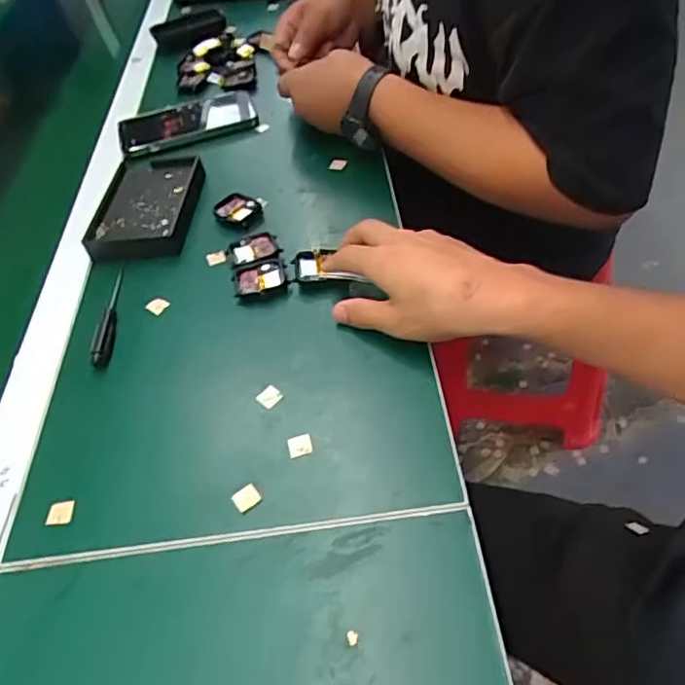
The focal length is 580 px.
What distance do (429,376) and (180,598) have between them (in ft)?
0.71

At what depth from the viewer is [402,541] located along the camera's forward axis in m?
0.35

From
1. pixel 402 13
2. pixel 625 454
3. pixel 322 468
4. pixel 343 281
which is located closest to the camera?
pixel 322 468

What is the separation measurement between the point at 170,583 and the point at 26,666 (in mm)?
86

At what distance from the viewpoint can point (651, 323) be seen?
393mm

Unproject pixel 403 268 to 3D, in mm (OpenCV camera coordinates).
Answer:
(43, -53, 415)

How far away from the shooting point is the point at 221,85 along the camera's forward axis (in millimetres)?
761

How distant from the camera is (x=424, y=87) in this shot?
567mm

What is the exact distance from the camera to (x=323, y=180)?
2.106ft

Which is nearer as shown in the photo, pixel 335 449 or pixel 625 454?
pixel 335 449

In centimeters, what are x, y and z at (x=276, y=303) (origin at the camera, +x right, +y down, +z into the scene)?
(-5.6, -3.3, 49.5)

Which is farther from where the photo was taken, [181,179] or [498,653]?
[181,179]

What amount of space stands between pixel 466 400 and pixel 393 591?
891 millimetres

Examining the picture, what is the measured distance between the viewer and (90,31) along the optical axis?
191.3 centimetres

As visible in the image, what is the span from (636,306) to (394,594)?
0.813ft

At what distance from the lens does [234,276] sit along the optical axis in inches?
20.19

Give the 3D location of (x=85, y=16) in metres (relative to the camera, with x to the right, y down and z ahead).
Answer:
(-0.848, -1.075, 1.924)

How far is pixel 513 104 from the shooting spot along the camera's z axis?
471 mm

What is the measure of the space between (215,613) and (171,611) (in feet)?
0.09

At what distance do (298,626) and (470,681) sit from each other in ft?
0.31

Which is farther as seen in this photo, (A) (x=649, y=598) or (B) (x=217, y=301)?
(B) (x=217, y=301)

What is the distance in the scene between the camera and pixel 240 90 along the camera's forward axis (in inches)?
29.46

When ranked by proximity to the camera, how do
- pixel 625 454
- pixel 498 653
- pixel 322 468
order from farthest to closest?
pixel 625 454 → pixel 322 468 → pixel 498 653
